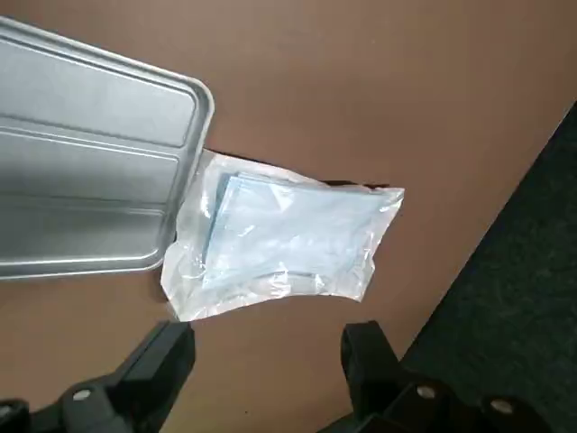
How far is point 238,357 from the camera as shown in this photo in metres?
0.414

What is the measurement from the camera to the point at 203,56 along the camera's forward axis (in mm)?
210

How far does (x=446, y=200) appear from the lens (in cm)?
48.9

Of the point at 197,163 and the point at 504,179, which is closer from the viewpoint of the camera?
the point at 197,163

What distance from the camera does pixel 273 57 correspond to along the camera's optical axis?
0.235m

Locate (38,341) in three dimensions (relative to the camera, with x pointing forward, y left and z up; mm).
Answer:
(253, 185, -89)

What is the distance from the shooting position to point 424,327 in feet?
2.494

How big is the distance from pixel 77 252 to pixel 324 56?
0.723ft

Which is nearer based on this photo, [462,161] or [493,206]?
[462,161]

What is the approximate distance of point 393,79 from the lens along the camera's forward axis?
0.307 metres

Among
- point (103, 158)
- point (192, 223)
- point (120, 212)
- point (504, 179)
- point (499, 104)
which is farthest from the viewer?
point (504, 179)

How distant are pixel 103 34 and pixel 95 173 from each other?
0.078 metres

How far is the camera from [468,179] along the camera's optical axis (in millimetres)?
489

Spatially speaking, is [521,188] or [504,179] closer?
[504,179]

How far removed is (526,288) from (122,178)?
26.51 inches

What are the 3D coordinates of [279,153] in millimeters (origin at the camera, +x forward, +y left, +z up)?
(283, 9, 54)

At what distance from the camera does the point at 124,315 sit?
0.285m

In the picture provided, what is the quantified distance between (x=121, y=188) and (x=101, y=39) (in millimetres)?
88

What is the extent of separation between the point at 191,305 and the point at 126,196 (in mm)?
100

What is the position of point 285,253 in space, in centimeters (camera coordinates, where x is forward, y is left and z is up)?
(31.3, 0.5, -2.9)

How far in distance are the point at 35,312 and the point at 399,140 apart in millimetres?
344

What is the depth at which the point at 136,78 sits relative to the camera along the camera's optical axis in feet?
0.641

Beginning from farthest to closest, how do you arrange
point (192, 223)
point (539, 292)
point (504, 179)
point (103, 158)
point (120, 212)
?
point (539, 292)
point (504, 179)
point (192, 223)
point (120, 212)
point (103, 158)
